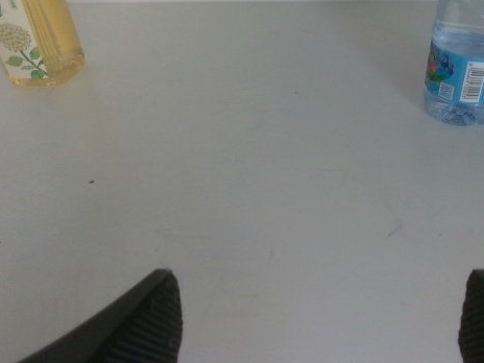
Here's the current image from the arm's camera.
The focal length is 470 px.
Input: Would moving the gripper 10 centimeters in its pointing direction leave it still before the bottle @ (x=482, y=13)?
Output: Yes
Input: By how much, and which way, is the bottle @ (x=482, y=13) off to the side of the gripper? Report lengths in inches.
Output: 4.5 inches right or so.
